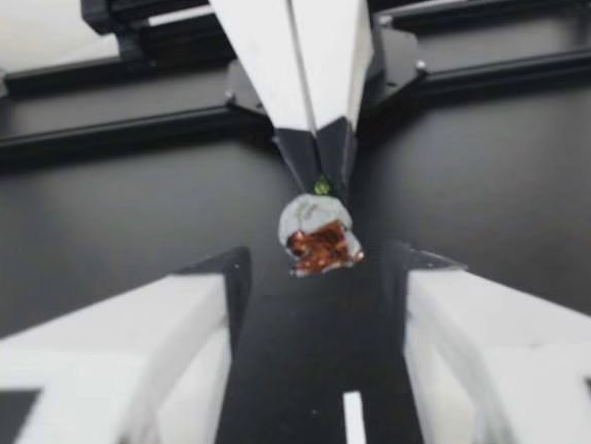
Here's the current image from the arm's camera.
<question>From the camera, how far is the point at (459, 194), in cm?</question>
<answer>50.1</answer>
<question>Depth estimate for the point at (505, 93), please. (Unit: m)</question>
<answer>0.605</answer>
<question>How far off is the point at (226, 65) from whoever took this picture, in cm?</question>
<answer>76.4</answer>
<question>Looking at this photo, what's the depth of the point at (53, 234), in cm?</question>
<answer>56.2</answer>
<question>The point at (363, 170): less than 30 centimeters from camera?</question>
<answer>Nope</answer>
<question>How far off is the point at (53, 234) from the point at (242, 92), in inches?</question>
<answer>8.8</answer>
